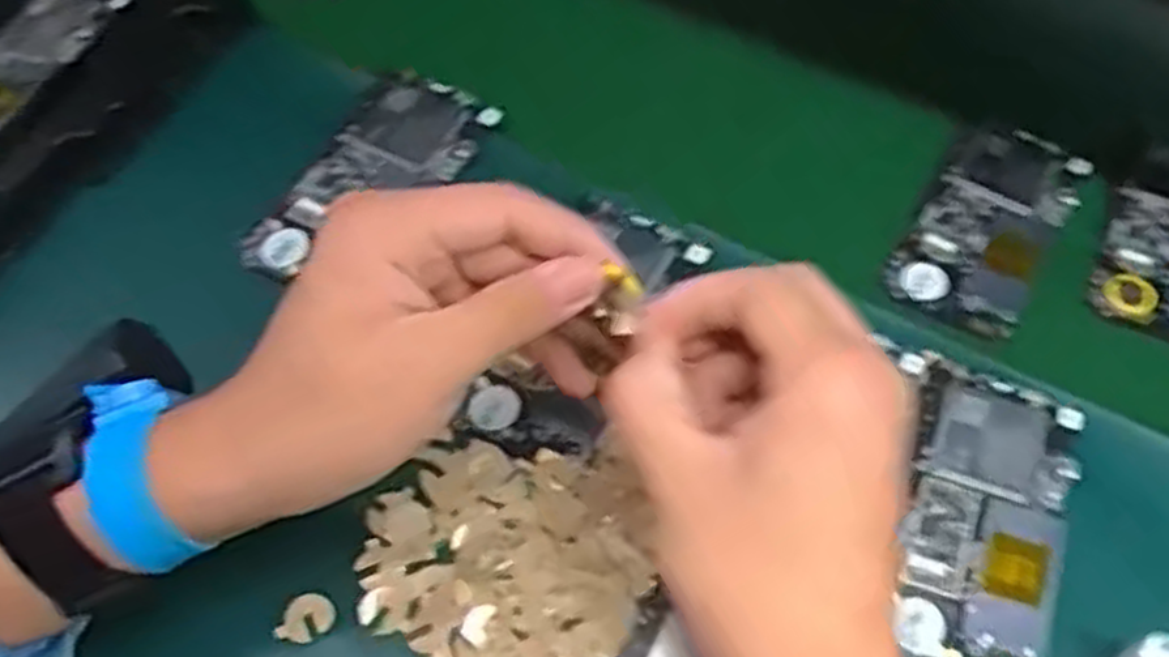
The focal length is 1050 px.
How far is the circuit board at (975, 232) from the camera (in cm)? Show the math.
Endpoints: (1031, 134), (938, 320)
Physical span ~ 10.0 cm
Span in the image = sqrt((1031 - 938)**2 + (320 - 134)**2) = 208 px
Distance = focal length * physical span / span in the image = 1050 * 10.0 / 208 = 50.5 cm
